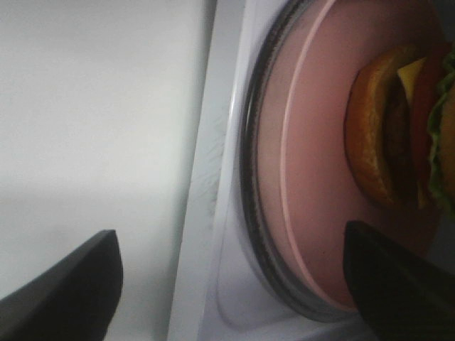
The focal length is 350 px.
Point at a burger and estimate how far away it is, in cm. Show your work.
Location: (400, 121)
Endpoints: (399, 45), (399, 208)
Size in the image = 208 - 45 = 163 px
Actual size ≈ 10.4 cm
Depth = focal length · actual size / size in the image = 350 · 10.4 / 163 = 22.3 cm
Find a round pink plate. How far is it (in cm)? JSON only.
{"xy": [310, 195], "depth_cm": 22.3}
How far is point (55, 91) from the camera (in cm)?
17.7
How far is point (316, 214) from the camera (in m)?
0.227
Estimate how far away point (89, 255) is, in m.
0.096
